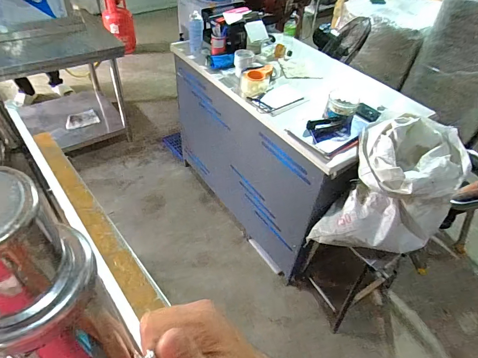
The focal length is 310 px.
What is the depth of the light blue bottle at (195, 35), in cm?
153.5
